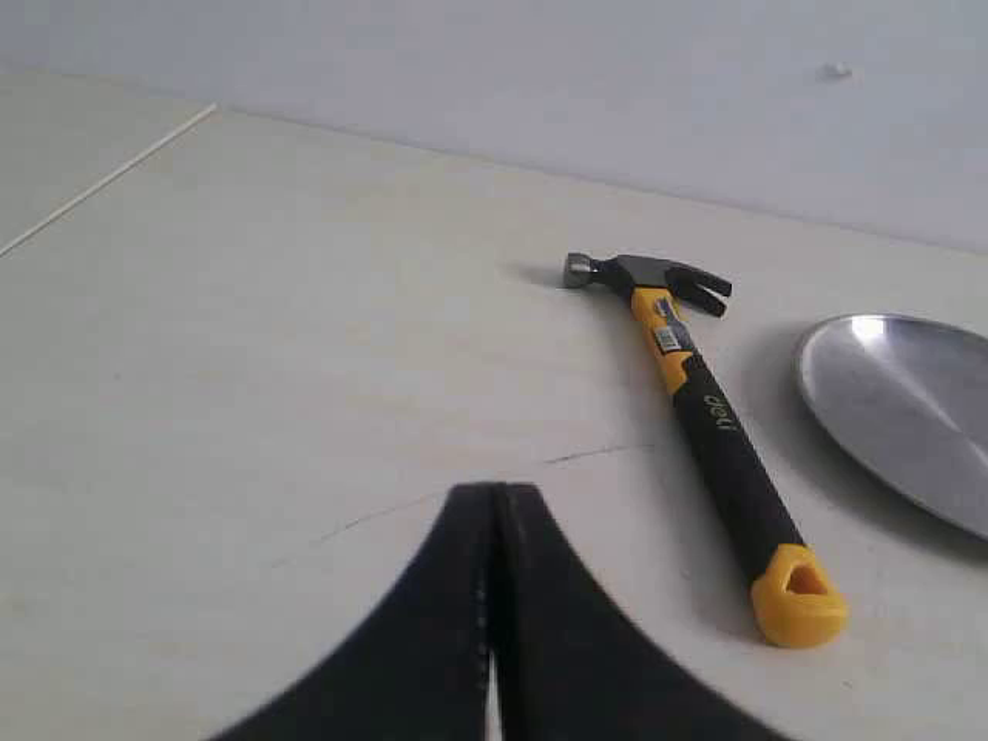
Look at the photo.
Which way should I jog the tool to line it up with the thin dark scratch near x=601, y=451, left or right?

Right

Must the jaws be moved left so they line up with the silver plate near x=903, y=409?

No

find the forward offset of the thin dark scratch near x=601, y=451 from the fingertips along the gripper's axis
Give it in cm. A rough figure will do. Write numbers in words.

Twenty-four centimetres

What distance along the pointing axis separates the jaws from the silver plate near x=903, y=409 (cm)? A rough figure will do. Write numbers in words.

Thirty centimetres

